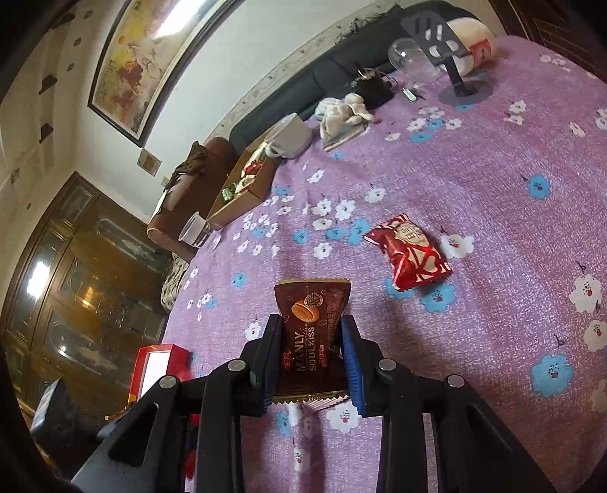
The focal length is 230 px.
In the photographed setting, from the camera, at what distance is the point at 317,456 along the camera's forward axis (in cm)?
11.8

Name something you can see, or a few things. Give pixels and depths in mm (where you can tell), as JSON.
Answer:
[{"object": "smaller brown packet", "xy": [311, 330], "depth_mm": 110}, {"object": "tabletop", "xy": [493, 189], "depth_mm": 129}, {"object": "white mug", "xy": [292, 136], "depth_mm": 388}, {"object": "clear plastic cup", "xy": [195, 231]}]

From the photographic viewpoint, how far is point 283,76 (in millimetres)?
1196

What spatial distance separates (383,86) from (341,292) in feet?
1.200

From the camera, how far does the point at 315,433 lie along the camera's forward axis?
13.0cm

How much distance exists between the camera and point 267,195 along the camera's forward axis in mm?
415

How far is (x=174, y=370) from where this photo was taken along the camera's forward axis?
0.283 m

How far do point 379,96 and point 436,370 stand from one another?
1.265 feet

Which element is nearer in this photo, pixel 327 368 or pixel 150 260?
pixel 327 368

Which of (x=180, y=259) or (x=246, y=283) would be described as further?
(x=180, y=259)

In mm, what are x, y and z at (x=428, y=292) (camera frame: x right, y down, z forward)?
(76, 20, 135)

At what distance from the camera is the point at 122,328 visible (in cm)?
221.9

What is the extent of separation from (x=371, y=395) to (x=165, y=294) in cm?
278.2

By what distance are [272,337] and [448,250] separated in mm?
124

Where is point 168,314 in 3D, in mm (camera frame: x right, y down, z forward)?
(-1966, 749, 2773)

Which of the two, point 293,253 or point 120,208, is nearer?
point 293,253

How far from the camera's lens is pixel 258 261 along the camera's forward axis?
30.3 cm

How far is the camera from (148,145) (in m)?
1.745
